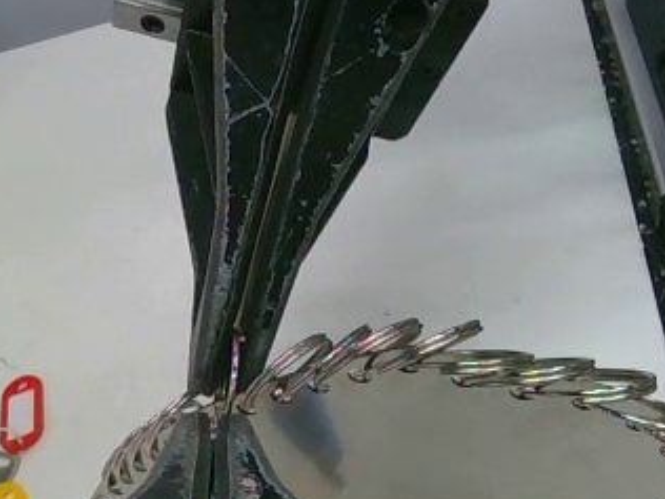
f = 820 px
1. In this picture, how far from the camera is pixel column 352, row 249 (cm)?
About 40.5 centimeters
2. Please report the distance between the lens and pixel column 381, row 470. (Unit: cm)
About 17.2 centimeters
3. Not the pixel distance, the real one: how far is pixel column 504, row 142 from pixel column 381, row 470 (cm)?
About 29.0 centimeters
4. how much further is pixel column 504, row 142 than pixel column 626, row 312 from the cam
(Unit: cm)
About 9.6 centimeters
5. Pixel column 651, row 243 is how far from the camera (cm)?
About 36.3 centimeters
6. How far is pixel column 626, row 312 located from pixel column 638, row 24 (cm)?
About 19.1 centimeters
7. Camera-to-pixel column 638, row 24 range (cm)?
About 45.9 centimeters
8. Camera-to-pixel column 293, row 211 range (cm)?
About 15.4 centimeters
